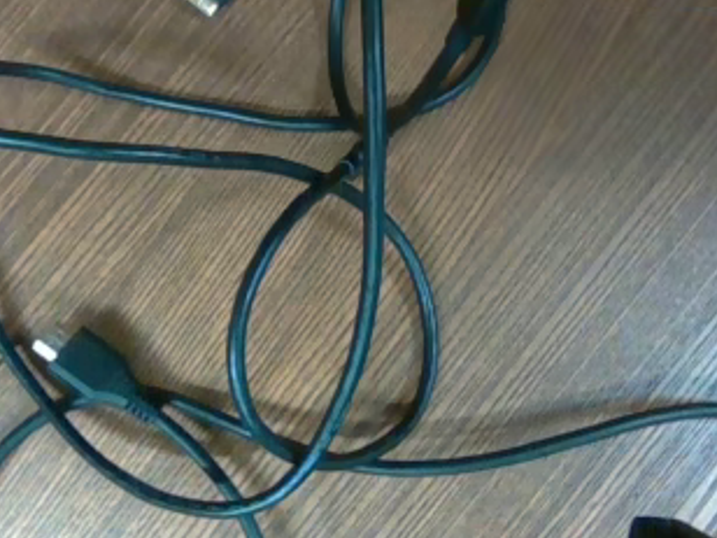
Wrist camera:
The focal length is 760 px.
**Question:** Could you check if the spot at pixel 429,231 is closer to the camera than 10 centimeters?
**Answer:** no

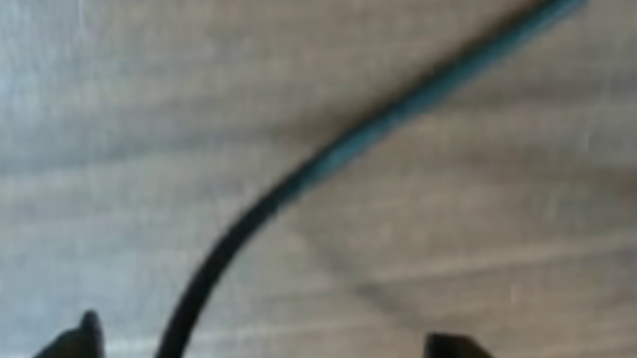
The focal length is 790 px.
**Question:** Could you check if the spot at pixel 257,206 is closer to the camera than 40 centimeters?
**Answer:** yes

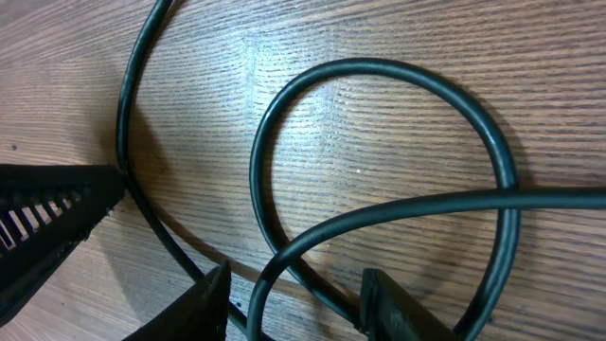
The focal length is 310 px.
**Question:** Could you check if the spot at pixel 78,191 is closer to the camera than 10 centimeters?
**Answer:** no

